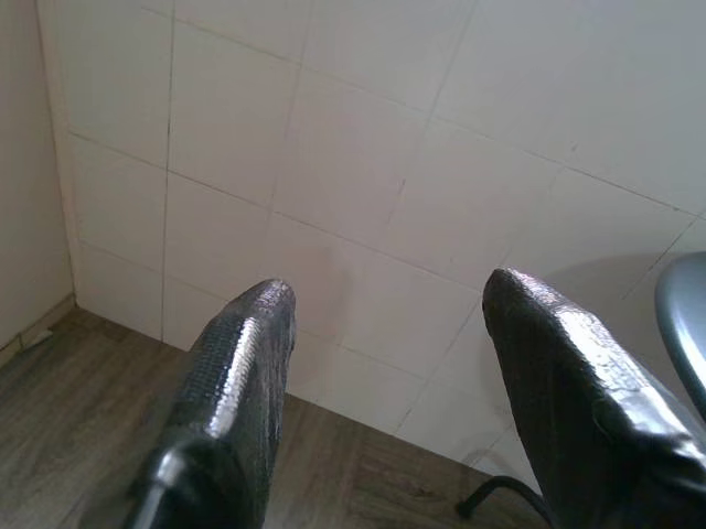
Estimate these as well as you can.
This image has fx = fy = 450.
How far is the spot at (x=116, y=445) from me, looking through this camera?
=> The camera is 814 mm from the spot at (x=116, y=445).
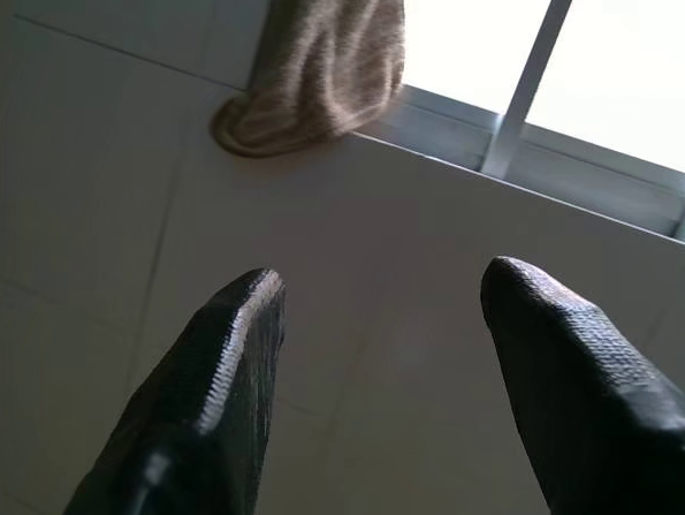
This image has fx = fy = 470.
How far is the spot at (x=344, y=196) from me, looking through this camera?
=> The camera is 346 mm from the spot at (x=344, y=196).
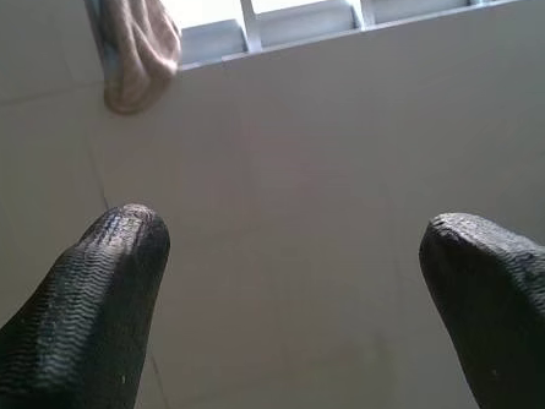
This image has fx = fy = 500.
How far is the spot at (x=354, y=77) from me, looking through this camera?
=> The camera is 661 mm from the spot at (x=354, y=77).
